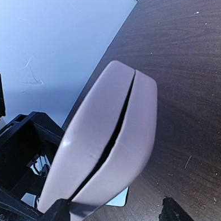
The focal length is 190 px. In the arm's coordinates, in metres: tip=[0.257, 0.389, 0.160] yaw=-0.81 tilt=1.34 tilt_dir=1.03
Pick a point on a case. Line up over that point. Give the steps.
Case: pixel (109, 136)
Where the gripper would land: (114, 208)
Offset right in the image ≈ 0.036 m (measured parallel to the ground, though from here the point appears left of the landing spot)
Offset up in the image ≈ 0.011 m
Image right, in the arm's axes = (cos(yaw), sin(yaw)) = (cos(-0.81), sin(-0.81)) = (0.689, -0.724)
Image up, in the arm's axes = (-sin(yaw), cos(yaw)) = (0.724, 0.689)
Move = offset right × image right + offset up × image up = 0.036 × (0.689, -0.724) + 0.011 × (0.724, 0.689) = (0.033, -0.018) m
New position = tip + move = (0.257, 0.389) + (0.033, -0.018) = (0.290, 0.371) m
Distance to move = √(0.033² + (-0.018)²) = 0.038 m
Lined up before the move (within 0.02 m)? 0.038 ≥ 0.02, so no
